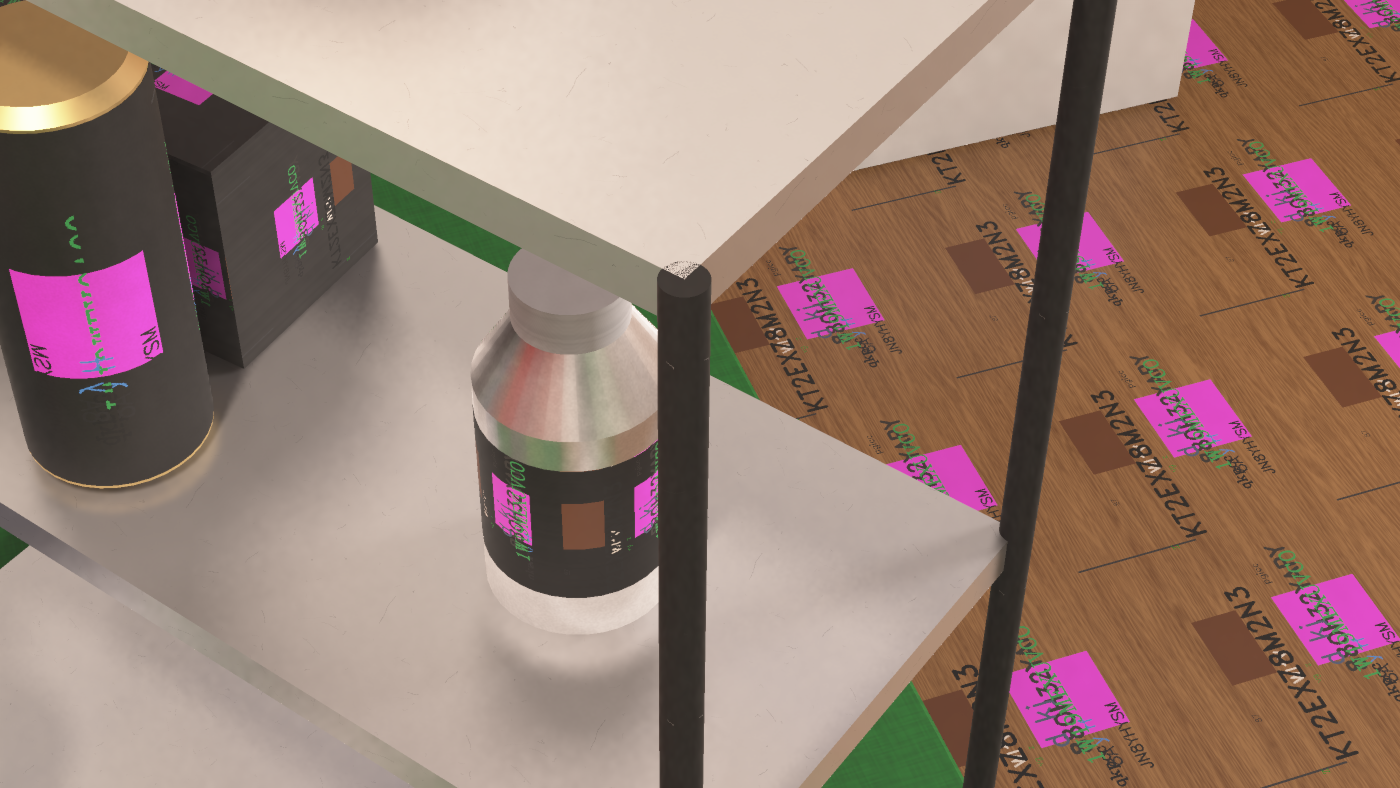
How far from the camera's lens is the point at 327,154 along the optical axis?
2.343 ft

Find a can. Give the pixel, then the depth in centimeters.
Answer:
(93, 261), 62.3 centimeters

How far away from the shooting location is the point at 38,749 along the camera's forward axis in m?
0.877

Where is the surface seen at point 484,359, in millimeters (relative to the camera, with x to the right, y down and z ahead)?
(-54, -9, 609)

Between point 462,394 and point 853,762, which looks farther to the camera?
point 853,762

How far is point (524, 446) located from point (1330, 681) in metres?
1.282

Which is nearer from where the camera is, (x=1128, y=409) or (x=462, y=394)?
(x=462, y=394)

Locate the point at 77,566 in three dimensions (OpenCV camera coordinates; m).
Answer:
(-0.171, 0.047, 0.674)

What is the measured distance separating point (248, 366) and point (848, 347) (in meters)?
1.317

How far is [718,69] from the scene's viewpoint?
48.3 cm

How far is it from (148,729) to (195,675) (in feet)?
0.093

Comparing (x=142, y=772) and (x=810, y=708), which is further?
(x=142, y=772)

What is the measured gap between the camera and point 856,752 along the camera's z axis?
895 millimetres

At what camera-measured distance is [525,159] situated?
0.462m

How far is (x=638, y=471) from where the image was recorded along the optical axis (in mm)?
613

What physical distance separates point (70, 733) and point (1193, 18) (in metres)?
1.687

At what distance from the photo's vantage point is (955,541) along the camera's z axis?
26.51 inches

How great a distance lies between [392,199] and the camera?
111.4cm
